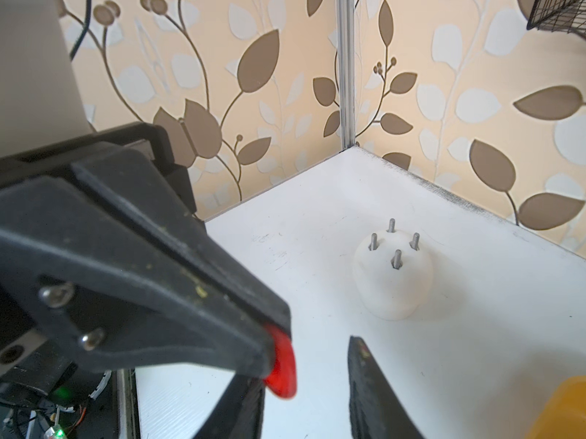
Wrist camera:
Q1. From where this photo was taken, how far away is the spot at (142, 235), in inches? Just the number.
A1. 2.9

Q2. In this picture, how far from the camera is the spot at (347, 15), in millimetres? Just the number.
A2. 607

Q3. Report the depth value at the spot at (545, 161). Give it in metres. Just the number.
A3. 0.397

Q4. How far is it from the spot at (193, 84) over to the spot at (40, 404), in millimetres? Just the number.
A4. 562

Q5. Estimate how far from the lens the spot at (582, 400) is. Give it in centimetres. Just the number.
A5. 26.6

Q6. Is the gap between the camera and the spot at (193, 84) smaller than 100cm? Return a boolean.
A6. true

